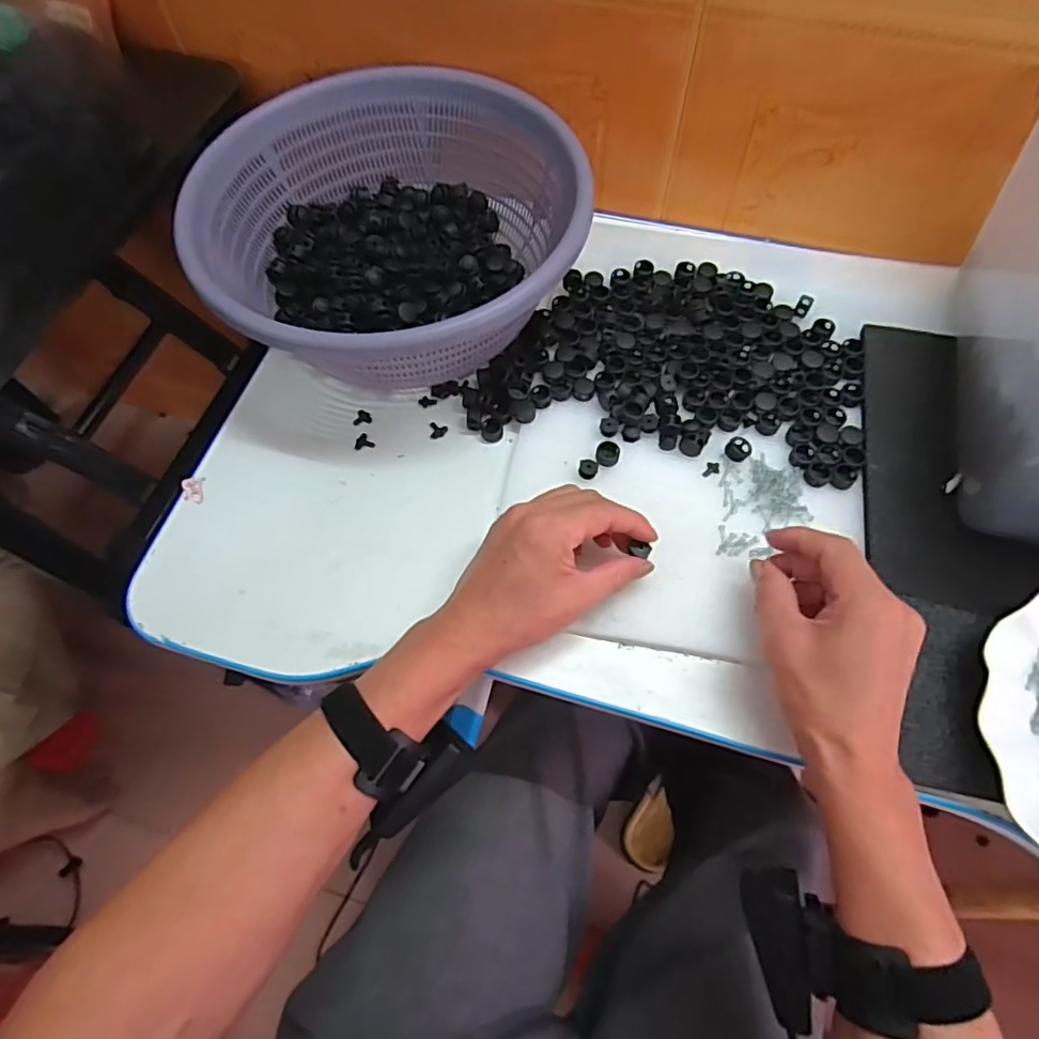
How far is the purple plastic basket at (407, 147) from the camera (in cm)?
49.1
